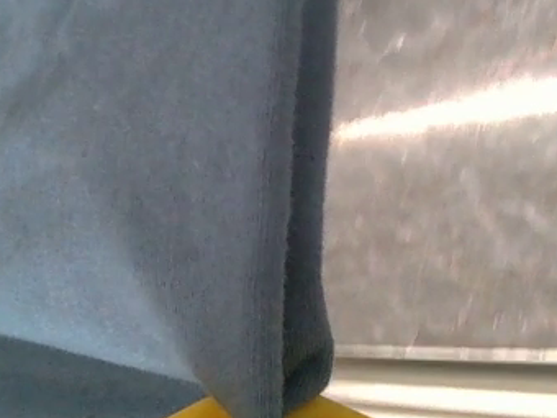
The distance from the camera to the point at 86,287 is 0.146 meters.
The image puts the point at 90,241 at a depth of 0.146 meters.
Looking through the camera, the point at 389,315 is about 0.254 meters away.
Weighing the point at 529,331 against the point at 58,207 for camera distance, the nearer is the point at 58,207.
